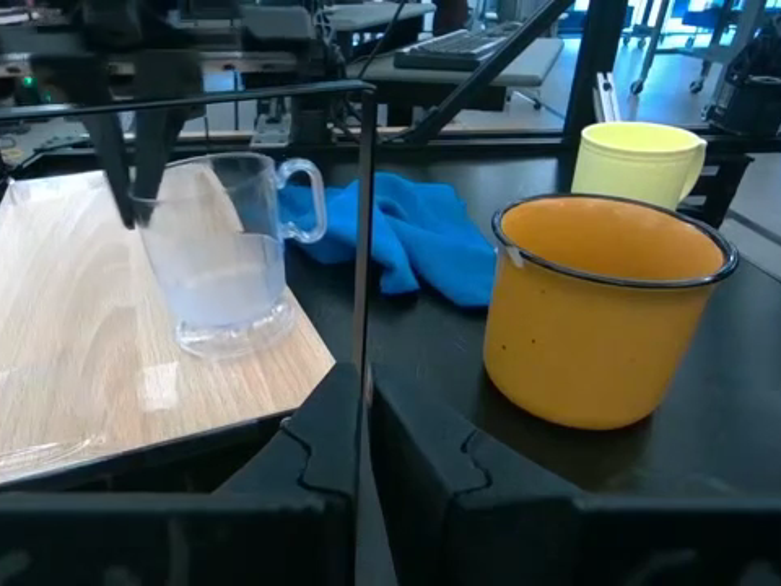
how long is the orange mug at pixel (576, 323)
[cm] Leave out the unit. 13.5
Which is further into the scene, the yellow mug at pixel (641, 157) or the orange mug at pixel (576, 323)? yellow mug
